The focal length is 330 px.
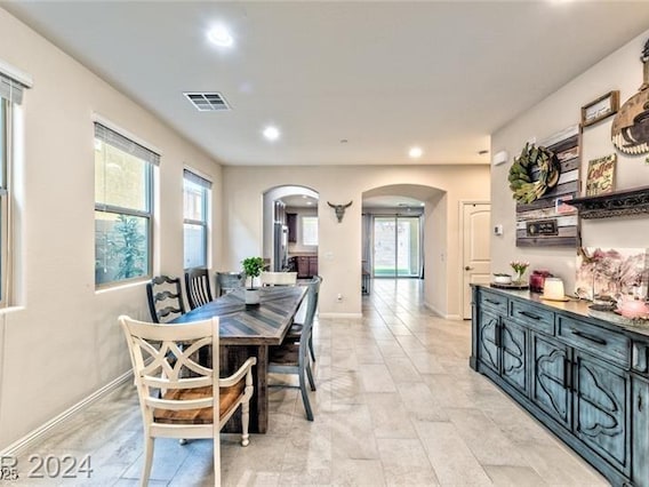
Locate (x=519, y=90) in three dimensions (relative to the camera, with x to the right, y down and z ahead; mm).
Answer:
(1756, -1376, 2992)

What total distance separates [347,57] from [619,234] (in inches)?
91.4

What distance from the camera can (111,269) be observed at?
9.86 ft

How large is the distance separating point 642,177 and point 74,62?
4.08 meters

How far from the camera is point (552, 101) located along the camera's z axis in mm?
3061

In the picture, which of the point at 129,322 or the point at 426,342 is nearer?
the point at 129,322

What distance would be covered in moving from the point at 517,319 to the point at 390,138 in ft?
8.73

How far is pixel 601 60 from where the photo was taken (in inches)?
98.4

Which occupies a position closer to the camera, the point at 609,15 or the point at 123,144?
the point at 609,15

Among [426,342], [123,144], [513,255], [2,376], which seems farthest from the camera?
[426,342]

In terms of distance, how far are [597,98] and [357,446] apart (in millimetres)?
3101

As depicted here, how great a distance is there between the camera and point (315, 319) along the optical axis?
5.65 m

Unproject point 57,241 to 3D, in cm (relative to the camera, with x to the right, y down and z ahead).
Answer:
(-190, -1, 231)

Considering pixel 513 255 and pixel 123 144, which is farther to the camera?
pixel 513 255

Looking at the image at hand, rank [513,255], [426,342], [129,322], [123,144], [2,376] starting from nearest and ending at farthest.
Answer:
[129,322] → [2,376] → [123,144] → [513,255] → [426,342]

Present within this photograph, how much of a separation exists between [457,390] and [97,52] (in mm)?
3986

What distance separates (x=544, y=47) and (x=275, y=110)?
7.59 ft

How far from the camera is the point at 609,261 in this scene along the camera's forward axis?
241 cm

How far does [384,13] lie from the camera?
1955 millimetres

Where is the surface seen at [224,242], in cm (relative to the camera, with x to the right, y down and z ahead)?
(-183, -1, 598)

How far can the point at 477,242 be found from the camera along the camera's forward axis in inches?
225

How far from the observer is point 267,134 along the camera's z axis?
13.6 ft

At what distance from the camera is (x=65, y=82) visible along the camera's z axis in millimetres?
2379
